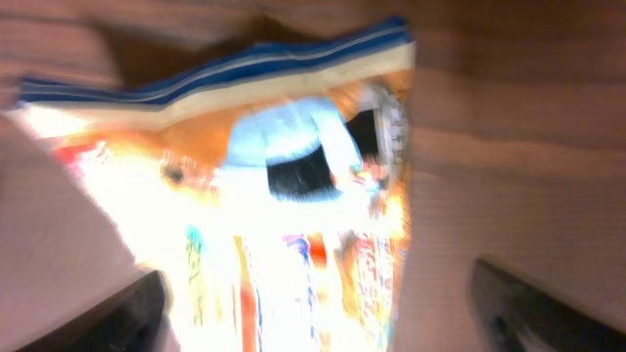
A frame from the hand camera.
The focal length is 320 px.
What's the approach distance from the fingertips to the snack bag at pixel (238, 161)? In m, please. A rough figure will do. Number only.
0.04
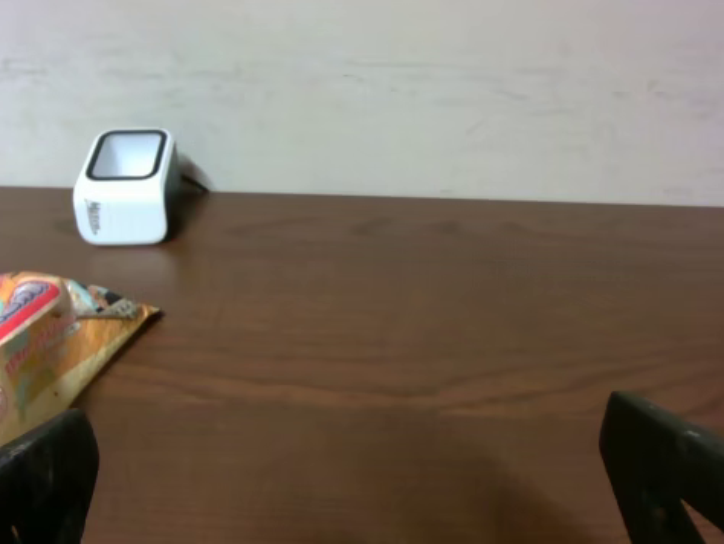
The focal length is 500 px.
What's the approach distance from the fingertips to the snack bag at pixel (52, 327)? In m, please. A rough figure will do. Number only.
0.19
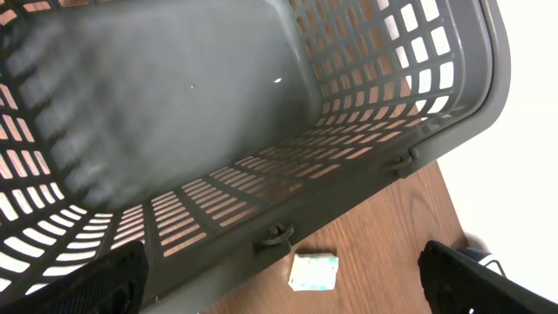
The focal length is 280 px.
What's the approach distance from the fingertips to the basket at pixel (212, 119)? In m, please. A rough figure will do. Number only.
0.30
